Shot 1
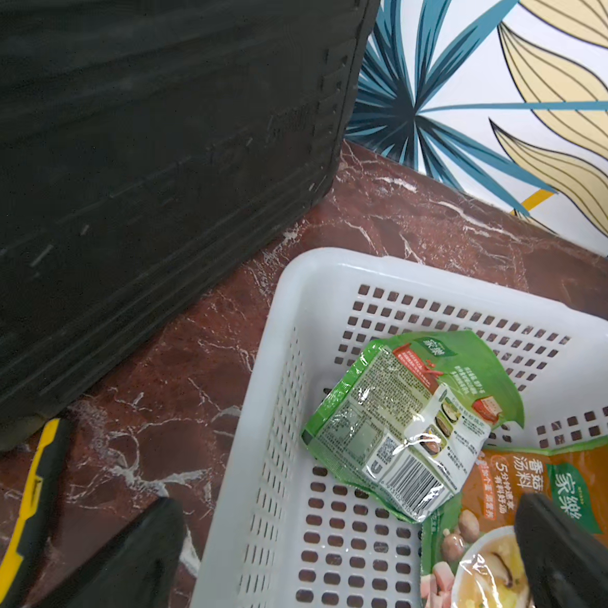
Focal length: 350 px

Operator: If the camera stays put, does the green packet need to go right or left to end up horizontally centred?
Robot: left
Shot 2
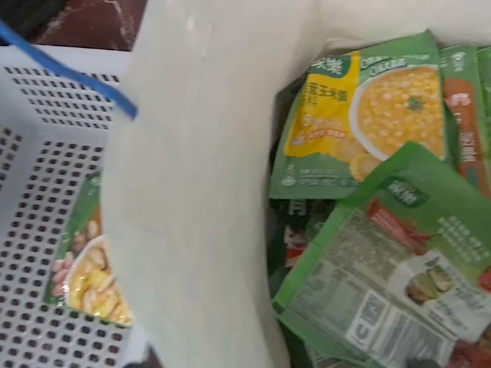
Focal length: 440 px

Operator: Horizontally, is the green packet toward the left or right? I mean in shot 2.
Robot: right
